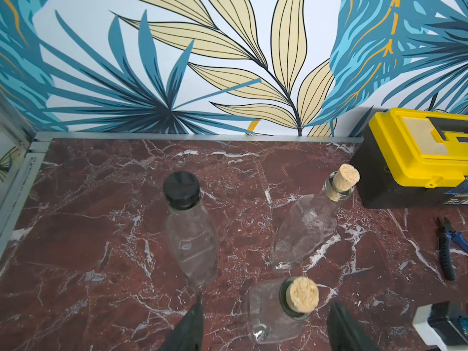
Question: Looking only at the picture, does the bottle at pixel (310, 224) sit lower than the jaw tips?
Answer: No.

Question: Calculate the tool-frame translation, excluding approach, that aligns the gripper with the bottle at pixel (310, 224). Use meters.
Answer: Right 0.056 m; down 0.083 m.

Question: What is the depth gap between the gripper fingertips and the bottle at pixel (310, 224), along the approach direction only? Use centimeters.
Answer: Around 17.0 cm.

